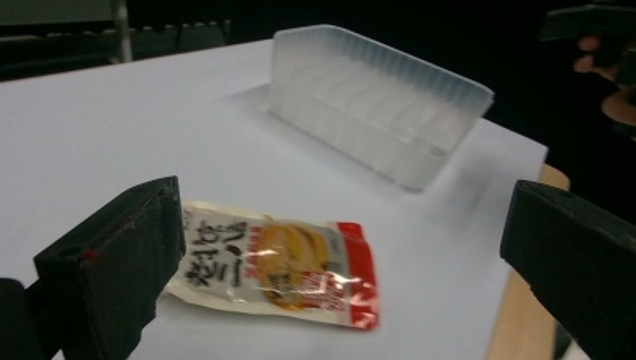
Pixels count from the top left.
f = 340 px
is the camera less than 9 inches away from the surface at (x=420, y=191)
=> no
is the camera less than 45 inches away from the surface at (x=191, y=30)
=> no
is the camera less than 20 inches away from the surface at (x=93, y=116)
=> yes
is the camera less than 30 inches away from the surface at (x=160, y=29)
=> no
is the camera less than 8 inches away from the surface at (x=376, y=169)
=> no
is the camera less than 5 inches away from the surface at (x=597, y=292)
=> yes
